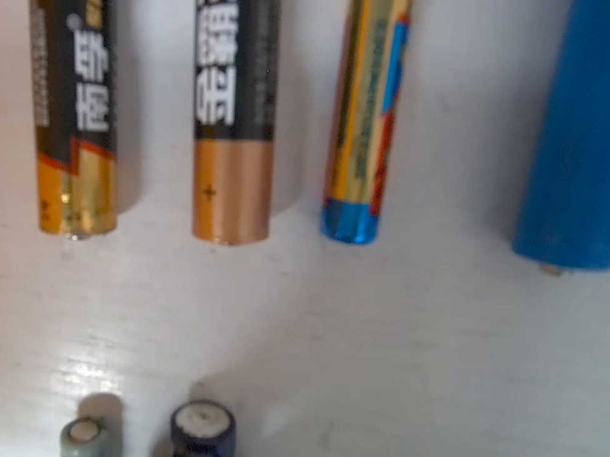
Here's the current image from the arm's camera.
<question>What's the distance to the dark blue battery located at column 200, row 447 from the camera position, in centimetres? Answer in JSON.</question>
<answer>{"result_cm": 8}</answer>
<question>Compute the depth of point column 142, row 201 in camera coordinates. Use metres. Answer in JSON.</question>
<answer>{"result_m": 0.08}</answer>
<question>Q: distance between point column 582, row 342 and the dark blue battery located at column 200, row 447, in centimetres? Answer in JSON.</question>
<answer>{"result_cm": 8}</answer>
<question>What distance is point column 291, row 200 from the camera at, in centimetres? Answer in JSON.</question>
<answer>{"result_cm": 8}</answer>
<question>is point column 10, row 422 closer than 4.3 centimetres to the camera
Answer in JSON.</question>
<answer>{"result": false}</answer>
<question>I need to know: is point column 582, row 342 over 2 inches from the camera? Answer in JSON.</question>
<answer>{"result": true}</answer>
